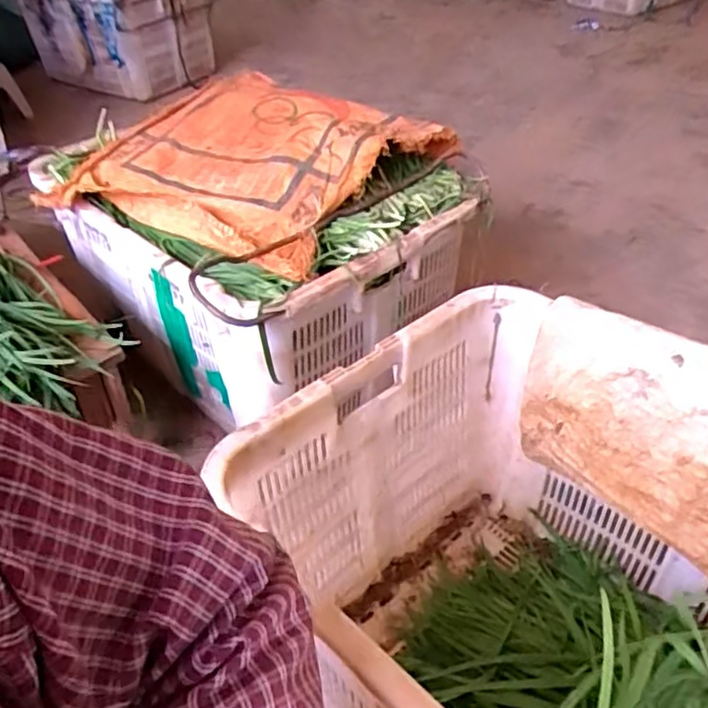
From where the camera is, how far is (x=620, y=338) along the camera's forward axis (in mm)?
731

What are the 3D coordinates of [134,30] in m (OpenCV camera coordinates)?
(-0.801, -1.182, 2.407)

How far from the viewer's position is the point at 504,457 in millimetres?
951

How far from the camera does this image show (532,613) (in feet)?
2.717

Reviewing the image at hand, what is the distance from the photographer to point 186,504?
0.333 meters

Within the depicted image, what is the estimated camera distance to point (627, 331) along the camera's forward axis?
2.393ft

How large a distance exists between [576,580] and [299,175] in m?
0.683

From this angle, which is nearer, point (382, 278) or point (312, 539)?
point (312, 539)

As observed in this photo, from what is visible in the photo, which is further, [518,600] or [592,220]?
[592,220]

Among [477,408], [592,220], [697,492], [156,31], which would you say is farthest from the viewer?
[156,31]

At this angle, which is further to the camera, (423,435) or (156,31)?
(156,31)

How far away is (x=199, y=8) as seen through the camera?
92.02 inches

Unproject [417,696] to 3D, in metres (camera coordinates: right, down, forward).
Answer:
(0.042, 0.227, 0.435)

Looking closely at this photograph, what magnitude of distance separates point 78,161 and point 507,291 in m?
0.768

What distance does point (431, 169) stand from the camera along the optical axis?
3.452 feet

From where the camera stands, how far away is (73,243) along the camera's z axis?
47.89 inches

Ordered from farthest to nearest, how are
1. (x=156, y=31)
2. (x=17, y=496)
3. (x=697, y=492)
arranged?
(x=156, y=31) → (x=697, y=492) → (x=17, y=496)

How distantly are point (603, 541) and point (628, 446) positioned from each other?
189 millimetres

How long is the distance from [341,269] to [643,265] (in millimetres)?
942

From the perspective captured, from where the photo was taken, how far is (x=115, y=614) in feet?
0.971

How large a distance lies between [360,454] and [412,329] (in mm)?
163

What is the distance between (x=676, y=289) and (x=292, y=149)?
3.038 feet

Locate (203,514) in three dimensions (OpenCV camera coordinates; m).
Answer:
(-0.075, 0.080, 0.328)
